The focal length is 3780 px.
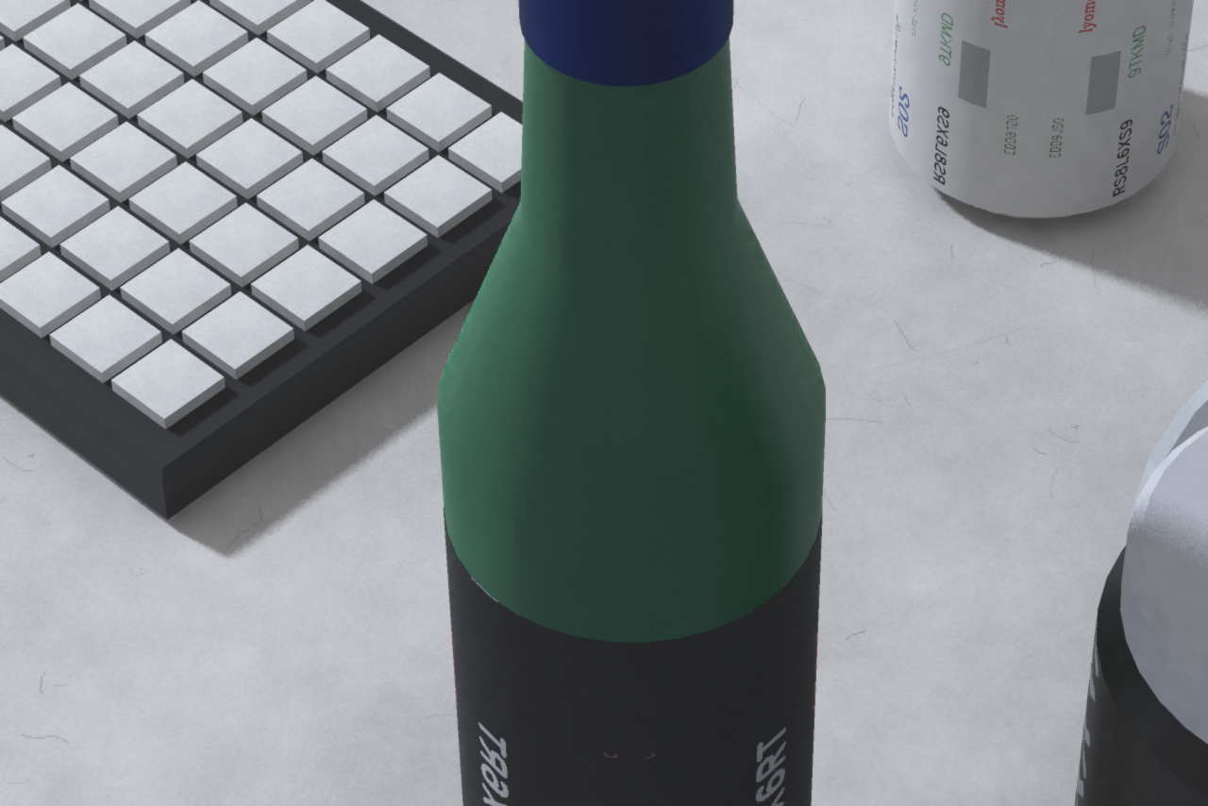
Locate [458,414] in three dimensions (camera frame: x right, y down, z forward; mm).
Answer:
(-22, 2, 573)

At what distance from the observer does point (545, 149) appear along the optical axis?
0.534 metres

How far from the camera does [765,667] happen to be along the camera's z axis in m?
0.595

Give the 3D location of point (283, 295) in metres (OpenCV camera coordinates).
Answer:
(-0.066, -0.022, 0.775)

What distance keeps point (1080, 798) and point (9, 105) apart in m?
0.334

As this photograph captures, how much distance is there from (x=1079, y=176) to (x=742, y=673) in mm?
238

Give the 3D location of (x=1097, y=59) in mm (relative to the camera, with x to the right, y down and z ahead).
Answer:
(101, -70, 774)

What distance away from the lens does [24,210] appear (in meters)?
0.794

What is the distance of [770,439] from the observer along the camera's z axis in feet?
1.853

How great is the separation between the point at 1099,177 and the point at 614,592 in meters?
0.262

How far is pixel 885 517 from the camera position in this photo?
0.752 metres

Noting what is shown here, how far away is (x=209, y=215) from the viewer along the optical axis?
2.600 feet

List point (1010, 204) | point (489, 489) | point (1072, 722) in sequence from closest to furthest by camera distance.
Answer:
point (489, 489) → point (1072, 722) → point (1010, 204)

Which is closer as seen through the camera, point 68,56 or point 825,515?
point 825,515

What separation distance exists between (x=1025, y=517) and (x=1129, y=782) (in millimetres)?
201

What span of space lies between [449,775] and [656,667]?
13.4cm

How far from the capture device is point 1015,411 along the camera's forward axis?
772mm

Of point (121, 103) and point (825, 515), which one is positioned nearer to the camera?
point (825, 515)

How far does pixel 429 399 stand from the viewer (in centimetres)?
77.7

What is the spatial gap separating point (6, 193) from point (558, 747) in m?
0.253

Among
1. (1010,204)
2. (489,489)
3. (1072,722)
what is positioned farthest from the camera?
(1010,204)

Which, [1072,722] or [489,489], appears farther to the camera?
[1072,722]

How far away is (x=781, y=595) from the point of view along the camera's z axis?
0.587 m
